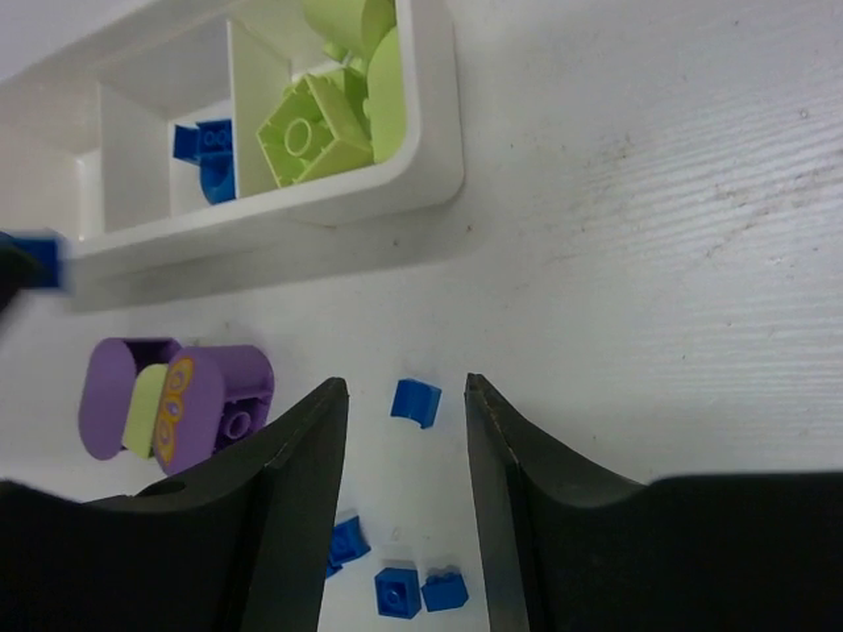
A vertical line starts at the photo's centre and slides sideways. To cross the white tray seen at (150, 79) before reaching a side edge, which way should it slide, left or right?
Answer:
left
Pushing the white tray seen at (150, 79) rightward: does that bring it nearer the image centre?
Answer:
yes
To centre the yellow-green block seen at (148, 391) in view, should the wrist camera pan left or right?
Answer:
left
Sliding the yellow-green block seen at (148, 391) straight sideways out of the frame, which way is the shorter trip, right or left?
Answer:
left
